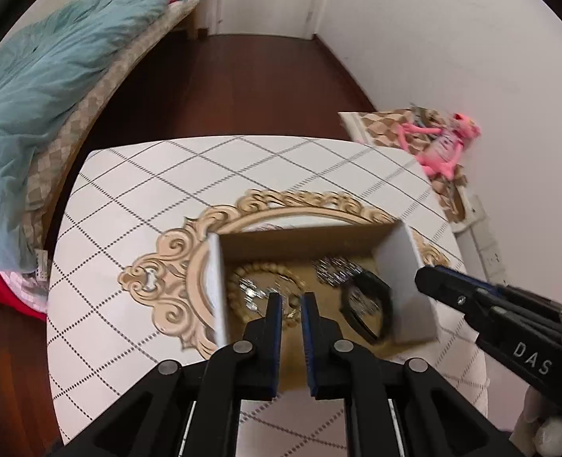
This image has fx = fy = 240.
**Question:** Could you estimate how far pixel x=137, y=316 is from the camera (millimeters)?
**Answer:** around 200 millimeters

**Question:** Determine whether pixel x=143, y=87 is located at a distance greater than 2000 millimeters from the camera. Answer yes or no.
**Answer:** no

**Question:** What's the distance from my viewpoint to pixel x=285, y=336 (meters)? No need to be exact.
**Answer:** around 0.21 meters

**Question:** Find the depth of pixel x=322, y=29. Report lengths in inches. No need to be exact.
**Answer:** around 62 inches

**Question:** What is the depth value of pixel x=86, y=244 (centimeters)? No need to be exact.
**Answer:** around 22 centimeters

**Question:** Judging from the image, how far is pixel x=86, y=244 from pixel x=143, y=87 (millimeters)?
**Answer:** around 1356 millimeters

